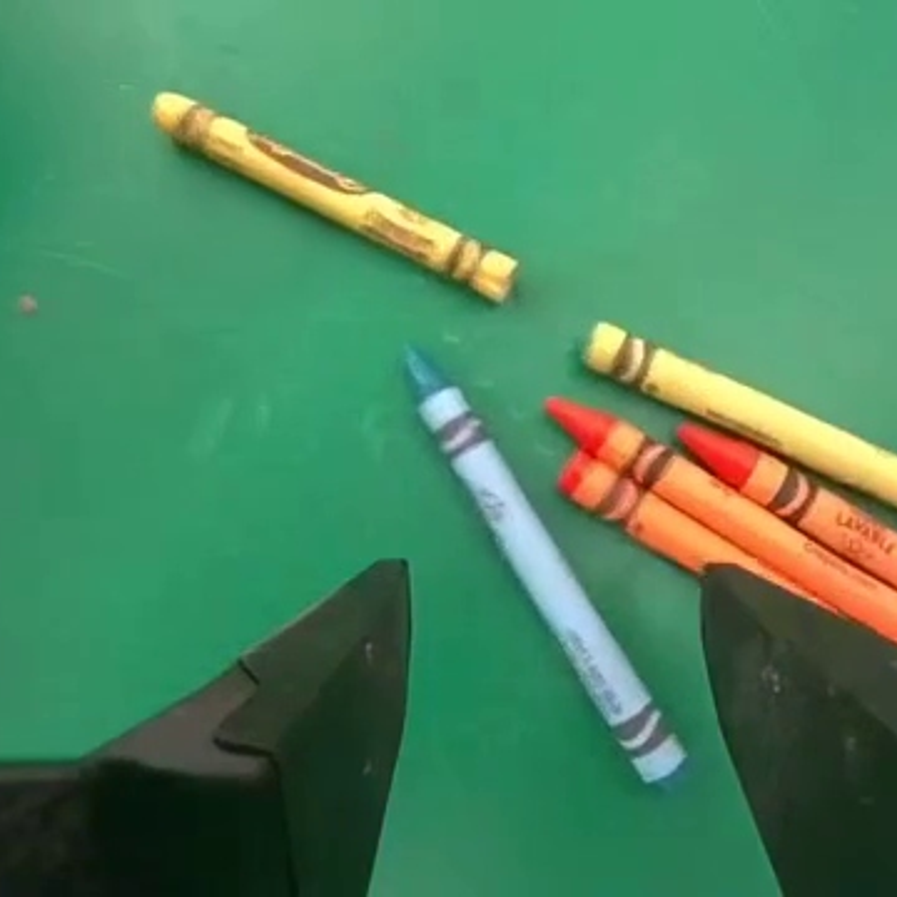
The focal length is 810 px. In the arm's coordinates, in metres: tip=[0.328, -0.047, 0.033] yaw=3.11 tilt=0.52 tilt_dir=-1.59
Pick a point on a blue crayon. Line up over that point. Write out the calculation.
Blue crayon: pixel (541, 571)
Where the gripper would land: (546, 597)
Error right in the picture ≈ -0.001 m
Error up in the picture ≈ 0.005 m
Picture right, in the arm's axes = (cos(yaw), sin(yaw)) = (cos(3.11), sin(3.11)) = (-1.000, 0.032)
Picture up, in the arm's axes = (-sin(yaw), cos(yaw)) = (-0.032, -1.000)
Move = error right × picture right + error up × picture up = -0.001 × (-1.000, 0.032) + 0.005 × (-0.032, -1.000) = (0.001, -0.005) m
Target = tip + move = (0.328, -0.047) + (0.001, -0.005) = (0.329, -0.052) m
Distance to move = √(0.001² + (-0.005)²) = 0.005 m
Lined up to begin with (within 0.02 m)? 0.005 < 0.02, so yes
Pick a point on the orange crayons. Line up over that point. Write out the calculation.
Orange crayons: pixel (816, 561)
Where the gripper would land: (546, 597)
Error right in the picture ≈ 0.046 m
Error up in the picture ≈ 0.005 m
Picture right, in the arm's axes = (cos(yaw), sin(yaw)) = (cos(3.11), sin(3.11)) = (-1.000, 0.032)
Picture up, in the arm's axes = (-sin(yaw), cos(yaw)) = (-0.032, -1.000)
Move = error right × picture right + error up × picture up = 0.046 × (-1.000, 0.032) + 0.005 × (-0.032, -1.000) = (-0.046, -0.004) m
Target = tip + move = (0.328, -0.047) + (-0.046, -0.004) = (0.282, -0.051) m
Distance to move = √((-0.046)² + (-0.004)²) = 0.046 m
Lined up to begin with (within 0.02 m)? 0.046 ≥ 0.02, so no
